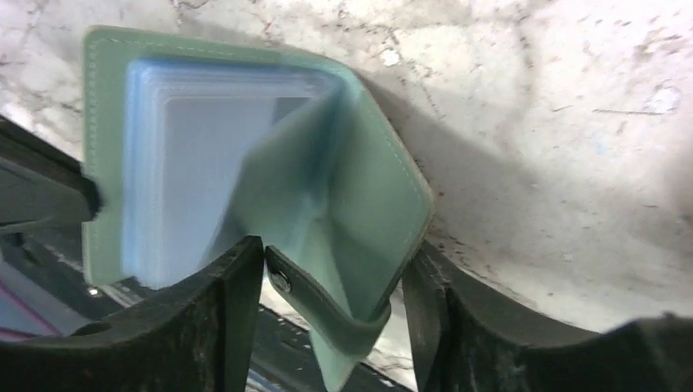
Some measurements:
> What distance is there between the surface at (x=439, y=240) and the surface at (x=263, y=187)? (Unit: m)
Roughly 0.072 m
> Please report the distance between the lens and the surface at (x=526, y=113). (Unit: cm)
Roughly 13.7 cm
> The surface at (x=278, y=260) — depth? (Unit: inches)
Roughly 5.3 in
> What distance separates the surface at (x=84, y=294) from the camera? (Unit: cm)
Roughly 34.4 cm
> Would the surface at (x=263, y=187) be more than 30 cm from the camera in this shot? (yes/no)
No
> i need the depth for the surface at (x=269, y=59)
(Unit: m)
Roughly 0.140 m
